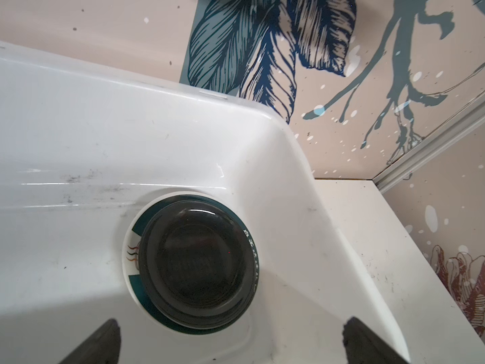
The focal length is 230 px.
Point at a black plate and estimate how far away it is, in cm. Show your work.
Pixel: (195, 260)
Edge pixels: (134, 264), (258, 264)
Apparent size = 258 - 134 = 124 px
Physical size ≈ 16.2 cm
Distance from the camera = focal length · physical size / apparent size = 230 · 16.2 / 124 = 30.0 cm
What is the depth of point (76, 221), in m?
0.275
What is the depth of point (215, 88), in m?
0.305
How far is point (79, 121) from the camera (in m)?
0.240
